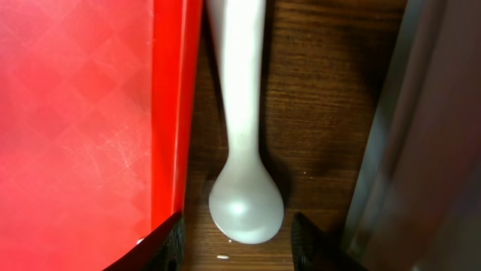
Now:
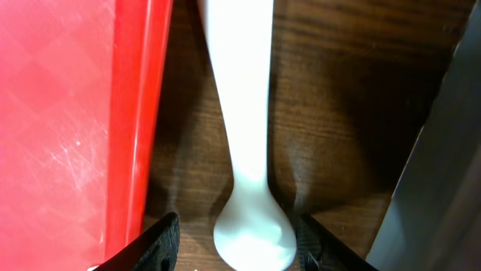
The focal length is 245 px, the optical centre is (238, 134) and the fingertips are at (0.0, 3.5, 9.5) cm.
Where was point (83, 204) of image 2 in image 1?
[131, 181]
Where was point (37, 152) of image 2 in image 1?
[94, 137]
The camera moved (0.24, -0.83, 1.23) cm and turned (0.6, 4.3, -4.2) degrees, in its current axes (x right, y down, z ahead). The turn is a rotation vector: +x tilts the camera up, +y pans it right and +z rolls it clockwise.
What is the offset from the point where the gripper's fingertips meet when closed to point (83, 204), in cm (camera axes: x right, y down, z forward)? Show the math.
Same point in image 1: (131, 181)
Lens distortion: small
Corrected for the turn = (131, 181) rotated by (-0.6, -4.3, 4.2) degrees = (105, 177)
Shift in y = 177 - 204 = -27 px
Pixels from centre = 177 - 134 = 43 px
Depth = (focal length * move down - pixels from centre * move ahead) / shift = (245 * (-0.83) - 43 * 1.23) / (-27) = (-203.35 - 52.89) / (-27) = -256.24 / (-27) = 9.5 cm
Right of the camera = (x - centre x) * depth / focal length = (83 - 238) * 9.5 / 245 = -6.0 cm
Down from the camera = (y - centre y) * depth / focal length = (204 - 134) * 9.5 / 245 = 2.7 cm
From the fingertips = (right, down, depth) - fingertips = (-6.0, 2.7, 9.5) - (0.0, 3.5, 9.5) = (-6.0, -0.8, 0.0) cm
Between the fingers? no
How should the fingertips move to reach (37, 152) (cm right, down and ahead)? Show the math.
Same point in image 1: (94, 137)
Lens distortion: small
Corrected for the turn = (94, 137) rotated by (-0.6, -4.3, 4.2) degrees = (68, 128)
Shift in x = 68 - 37 = 31 px
Pixels from centre = 68 - 238 = -170 px
Depth = (focal length * move right - pixels from centre * move ahead) / shift = (245 * 0.24 - (-170) * 1.23) / 31 = (58.8 - (-209.1)) / 31 = 267.9 / 31 = 8.6 cm
Right of the camera = (x - centre x) * depth / focal length = (37 - 238) * 8.6 / 245 = -7.1 cm
Down from the camera = (y - centre y) * depth / focal length = (152 - 134) * 8.6 / 245 = 0.6 cm
From the fingertips = (right, down, depth) - fingertips = (-7.1, 0.6, 8.6) - (0.0, 3.5, 9.5) = (-7.1, -2.9, -0.9) cm
Between the fingers? no
